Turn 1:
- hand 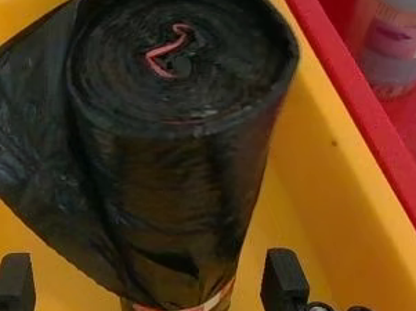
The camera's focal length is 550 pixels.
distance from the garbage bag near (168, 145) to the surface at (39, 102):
0.036 metres
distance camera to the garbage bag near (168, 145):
0.100 metres
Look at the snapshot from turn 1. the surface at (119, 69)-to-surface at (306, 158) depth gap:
0.145 metres
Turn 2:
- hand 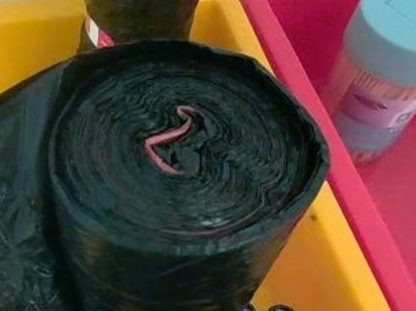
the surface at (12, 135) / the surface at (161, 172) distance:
0.029 metres
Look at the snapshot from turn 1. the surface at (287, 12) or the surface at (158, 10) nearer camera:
The surface at (158, 10)
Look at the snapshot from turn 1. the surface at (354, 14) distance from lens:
0.311 metres
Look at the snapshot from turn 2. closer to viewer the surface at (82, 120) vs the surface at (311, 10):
The surface at (82, 120)
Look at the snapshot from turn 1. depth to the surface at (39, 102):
0.118 metres
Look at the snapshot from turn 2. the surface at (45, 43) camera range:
0.268 metres
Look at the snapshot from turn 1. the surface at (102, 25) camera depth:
0.118 metres
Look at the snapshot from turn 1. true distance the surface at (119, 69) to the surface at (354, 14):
0.230 metres
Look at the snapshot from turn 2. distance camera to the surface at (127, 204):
0.097 metres
